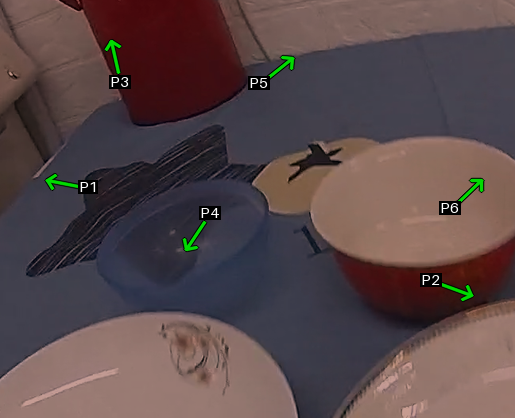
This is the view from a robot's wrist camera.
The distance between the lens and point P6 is 29.9 cm.
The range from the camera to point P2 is 25.7 cm.
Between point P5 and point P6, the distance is 41.3 cm.
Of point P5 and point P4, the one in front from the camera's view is point P4.
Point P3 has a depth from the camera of 59.3 cm.
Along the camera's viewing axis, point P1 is 58.6 cm out.
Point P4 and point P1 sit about 27.4 cm from each other.
